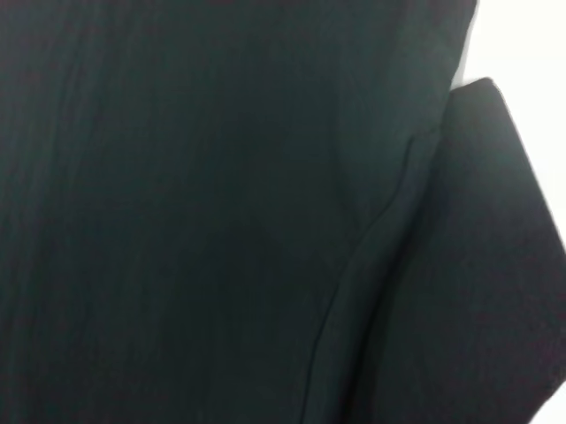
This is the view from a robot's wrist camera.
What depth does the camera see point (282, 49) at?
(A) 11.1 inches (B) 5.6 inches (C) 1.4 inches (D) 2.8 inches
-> A
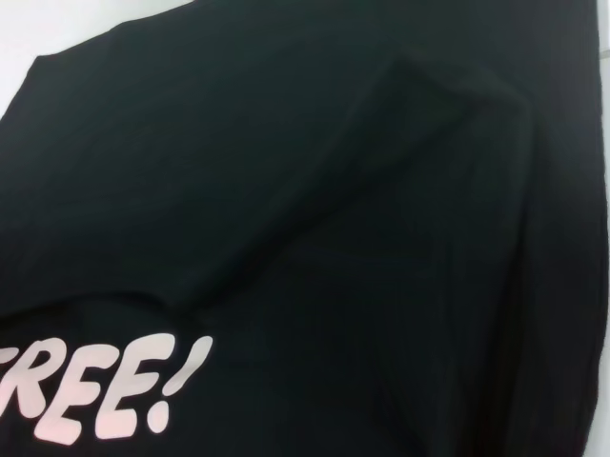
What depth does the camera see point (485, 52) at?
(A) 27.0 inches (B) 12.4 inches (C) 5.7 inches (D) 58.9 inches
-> B
